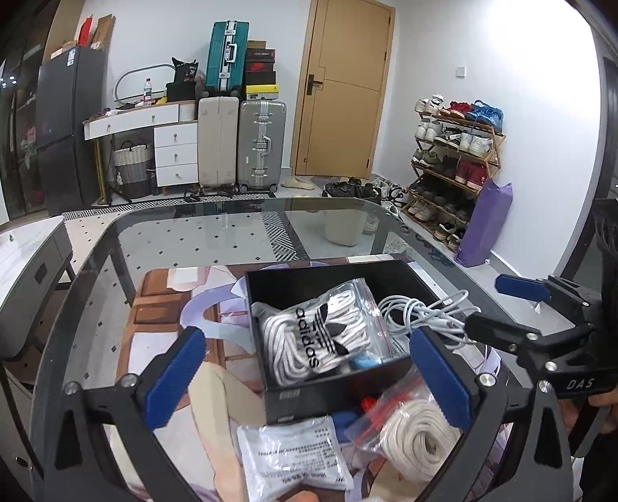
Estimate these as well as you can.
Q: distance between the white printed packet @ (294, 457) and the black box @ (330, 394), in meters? 0.063 m.
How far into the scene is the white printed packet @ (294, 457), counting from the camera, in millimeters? 132 mm.
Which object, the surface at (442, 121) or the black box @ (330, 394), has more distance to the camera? The surface at (442, 121).
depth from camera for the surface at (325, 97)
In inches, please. 79.3 in.
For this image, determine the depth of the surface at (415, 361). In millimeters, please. 94 mm.
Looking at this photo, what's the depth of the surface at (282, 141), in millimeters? 1700 mm.
